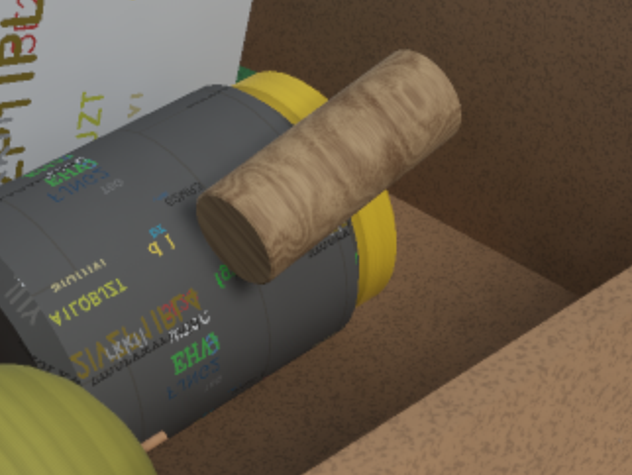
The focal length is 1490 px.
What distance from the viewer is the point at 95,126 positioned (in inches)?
17.32

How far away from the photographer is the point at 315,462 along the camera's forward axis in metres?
0.422

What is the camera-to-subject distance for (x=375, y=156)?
0.385m

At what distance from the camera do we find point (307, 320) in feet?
1.356

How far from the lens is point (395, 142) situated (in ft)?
1.276

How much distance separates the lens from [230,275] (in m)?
0.391
